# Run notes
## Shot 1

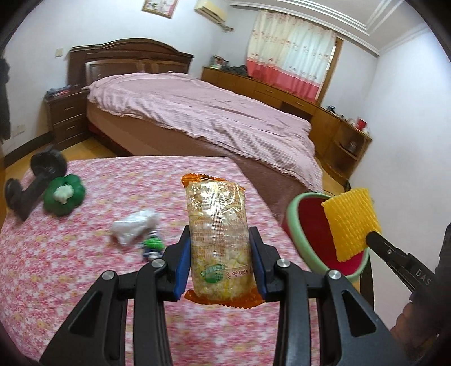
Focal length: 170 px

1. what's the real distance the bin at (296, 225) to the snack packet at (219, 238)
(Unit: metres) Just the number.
0.242
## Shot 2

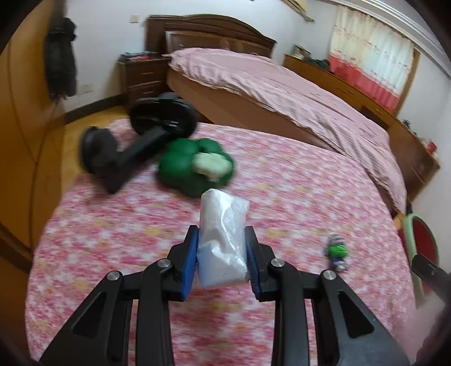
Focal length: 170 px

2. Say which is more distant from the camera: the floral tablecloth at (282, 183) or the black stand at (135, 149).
floral tablecloth
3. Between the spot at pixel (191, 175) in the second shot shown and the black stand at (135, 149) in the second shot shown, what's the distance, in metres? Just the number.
0.069
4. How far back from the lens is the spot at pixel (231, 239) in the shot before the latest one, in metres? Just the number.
0.103
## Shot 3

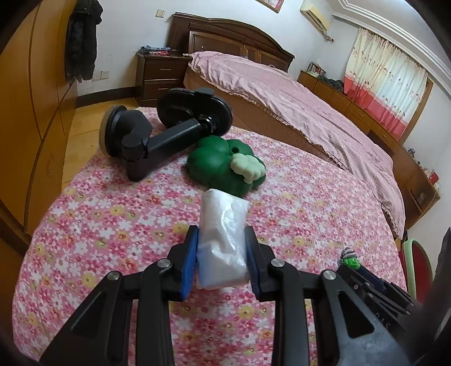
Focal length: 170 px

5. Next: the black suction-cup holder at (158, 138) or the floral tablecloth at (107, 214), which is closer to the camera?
floral tablecloth
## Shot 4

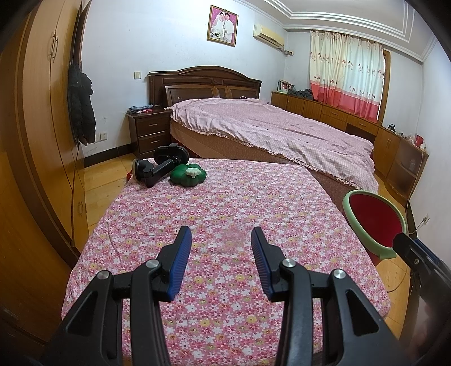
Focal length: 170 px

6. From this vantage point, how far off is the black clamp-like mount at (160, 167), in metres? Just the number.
0.427
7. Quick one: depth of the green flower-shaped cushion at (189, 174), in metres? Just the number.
0.419
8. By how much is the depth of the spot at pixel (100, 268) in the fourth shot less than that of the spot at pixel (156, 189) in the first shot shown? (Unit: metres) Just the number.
0.102
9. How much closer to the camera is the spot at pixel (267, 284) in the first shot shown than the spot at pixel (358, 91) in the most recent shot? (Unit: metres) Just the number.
2.042
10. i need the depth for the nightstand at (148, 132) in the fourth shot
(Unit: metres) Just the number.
1.639
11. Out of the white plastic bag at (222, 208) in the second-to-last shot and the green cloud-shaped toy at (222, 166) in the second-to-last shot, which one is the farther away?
green cloud-shaped toy
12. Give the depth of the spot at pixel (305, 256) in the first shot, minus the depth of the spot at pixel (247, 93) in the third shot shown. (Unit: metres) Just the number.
-0.667
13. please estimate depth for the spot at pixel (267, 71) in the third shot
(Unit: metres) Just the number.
1.598
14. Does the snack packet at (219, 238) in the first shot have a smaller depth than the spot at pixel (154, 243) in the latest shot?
Yes
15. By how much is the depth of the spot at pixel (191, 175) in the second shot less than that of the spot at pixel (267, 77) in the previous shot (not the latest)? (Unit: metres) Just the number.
1.280
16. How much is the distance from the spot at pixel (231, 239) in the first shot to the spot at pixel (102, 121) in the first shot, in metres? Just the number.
1.477
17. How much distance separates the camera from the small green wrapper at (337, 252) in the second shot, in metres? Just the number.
0.154
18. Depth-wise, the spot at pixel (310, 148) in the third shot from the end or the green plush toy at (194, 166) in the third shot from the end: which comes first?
green plush toy at (194, 166) in the third shot from the end
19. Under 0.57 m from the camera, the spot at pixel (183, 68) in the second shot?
No
